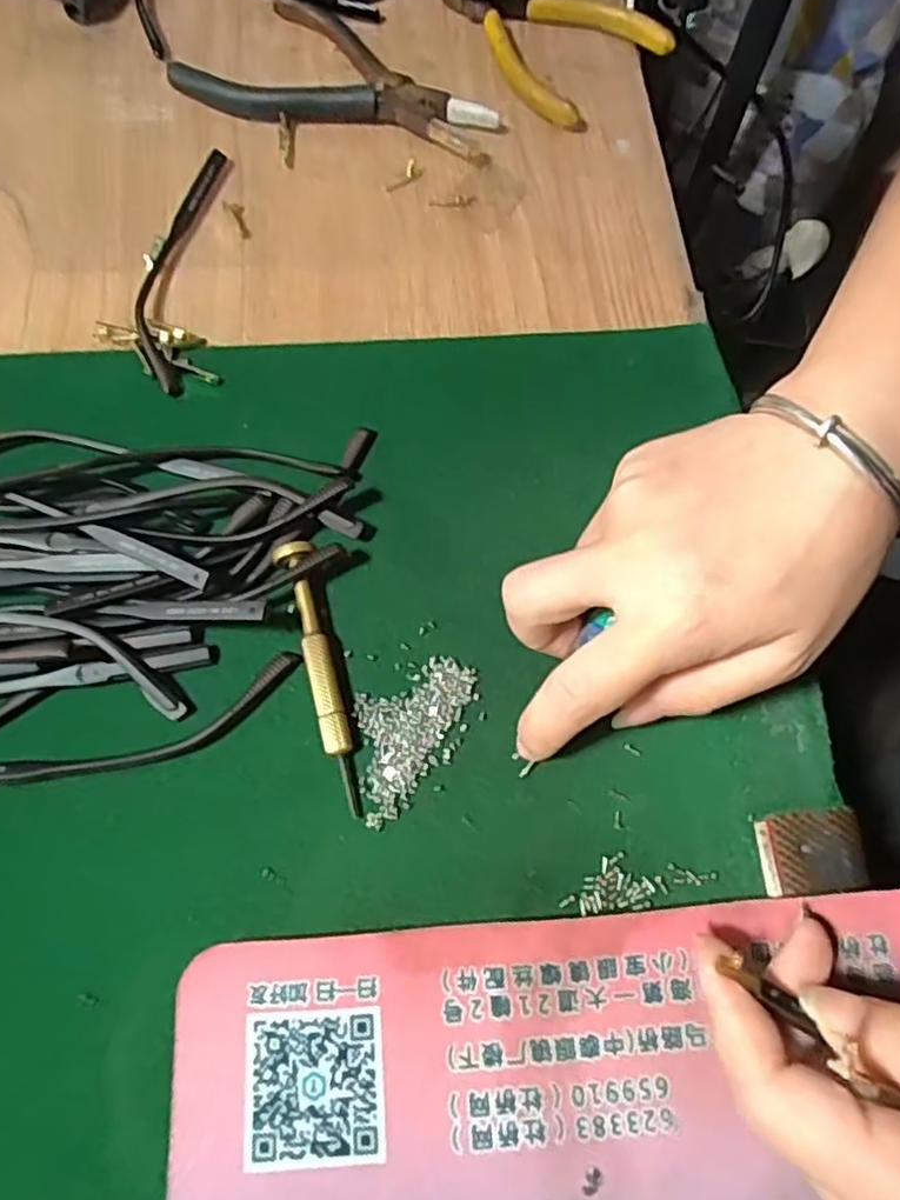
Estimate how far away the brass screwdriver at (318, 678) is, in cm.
25.1
